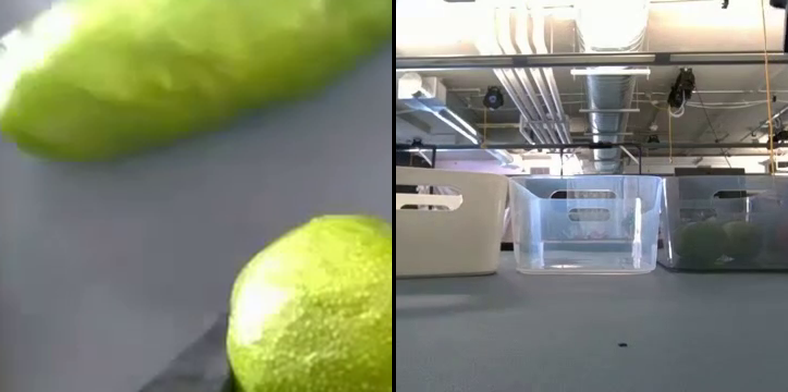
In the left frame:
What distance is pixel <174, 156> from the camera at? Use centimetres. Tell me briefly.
About 15.6 centimeters from the camera.
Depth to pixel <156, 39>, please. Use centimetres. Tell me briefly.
About 13.4 centimeters from the camera.
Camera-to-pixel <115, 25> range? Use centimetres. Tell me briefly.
Around 13.6 centimeters.
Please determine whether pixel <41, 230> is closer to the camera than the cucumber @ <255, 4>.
no
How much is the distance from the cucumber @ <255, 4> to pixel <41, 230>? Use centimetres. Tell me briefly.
Estimated: 7.7 centimeters.
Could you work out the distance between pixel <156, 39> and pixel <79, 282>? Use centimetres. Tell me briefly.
approx 6.3 centimeters
